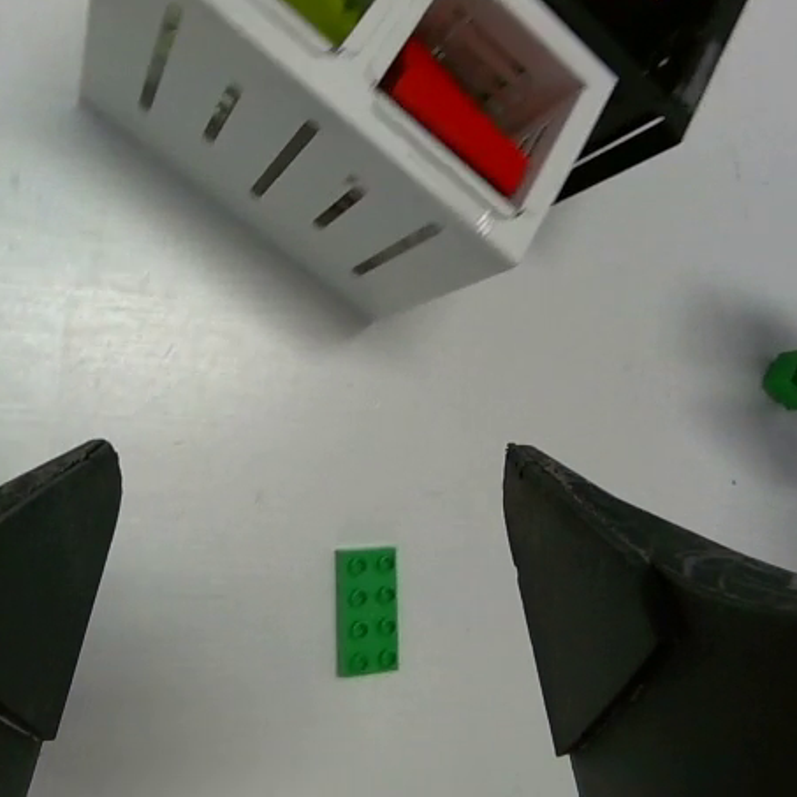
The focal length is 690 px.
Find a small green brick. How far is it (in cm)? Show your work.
Location: (368, 569)
Edges: (365, 550), (368, 674)
Size in pixels = √((368 − 365)² + (674 − 550)²) = 124 px
Real size ≈ 6.3 cm
Depth = focal length × real size / size in pixels = 690 × 6.3 / 124 = 35.1 cm
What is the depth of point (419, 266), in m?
0.306
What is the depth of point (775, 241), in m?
0.539
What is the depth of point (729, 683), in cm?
6.4
